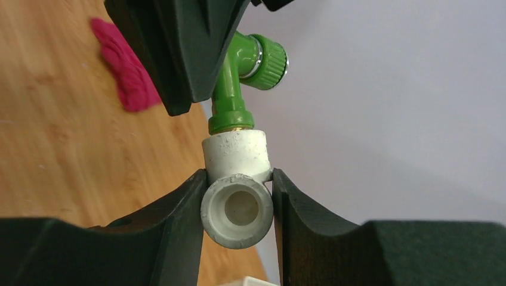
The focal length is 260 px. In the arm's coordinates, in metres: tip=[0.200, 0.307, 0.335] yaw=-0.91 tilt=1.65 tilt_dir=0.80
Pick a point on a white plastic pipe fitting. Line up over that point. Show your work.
White plastic pipe fitting: at (236, 208)
Going straight down, the gripper lands at: (240, 175)
Error right in the image ~ -0.001 m
Error up in the image ~ -0.024 m
Image right, in the arm's axes = (cos(yaw), sin(yaw)) = (cos(-0.91), sin(-0.91)) = (0.614, -0.790)
Image up, in the arm's axes = (-sin(yaw), cos(yaw)) = (0.790, 0.614)
Move = error right * image right + error up * image up = -0.001 * (0.614, -0.790) + (-0.024) * (0.790, 0.614) = (-0.020, -0.014) m
Goal = tip + move = (0.200, 0.307) + (-0.020, -0.014) = (0.180, 0.293) m
Distance to move = sqrt((-0.020)**2 + (-0.014)**2) = 0.024 m
Lined up to begin with (within 0.02 m)? 0.024 >= 0.02, so no
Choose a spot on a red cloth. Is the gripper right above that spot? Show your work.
Red cloth: at (138, 92)
Going straight down, the gripper lands at: (240, 175)
Error right in the image ~ 0.010 m (as if seen from straight overhead; perspective puts the point's pixel left of the landing spot)
Error up in the image ~ 0.340 m
Image right, in the arm's axes = (cos(yaw), sin(yaw)) = (cos(-0.91), sin(-0.91)) = (0.614, -0.790)
Image up, in the arm's axes = (-sin(yaw), cos(yaw)) = (0.790, 0.614)
Move = error right * image right + error up * image up = 0.010 * (0.614, -0.790) + 0.340 * (0.790, 0.614) = (0.275, 0.201) m
Goal = tip + move = (0.200, 0.307) + (0.275, 0.201) = (0.475, 0.508) m
Distance to move = sqrt(0.275**2 + 0.201**2) = 0.341 m
Lined up (within 0.02 m)? 0.341 >= 0.02, so no
